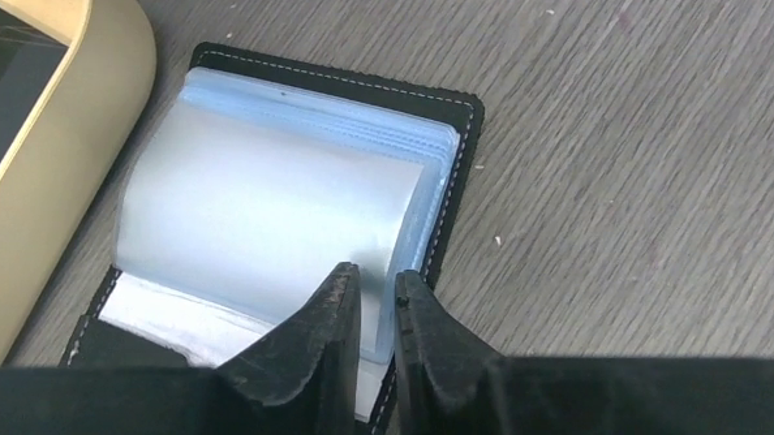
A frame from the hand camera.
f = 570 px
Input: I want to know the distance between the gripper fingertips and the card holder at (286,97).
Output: Approx. 7.1 cm
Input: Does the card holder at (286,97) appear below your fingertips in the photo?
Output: No
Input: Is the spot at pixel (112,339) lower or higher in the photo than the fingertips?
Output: Lower
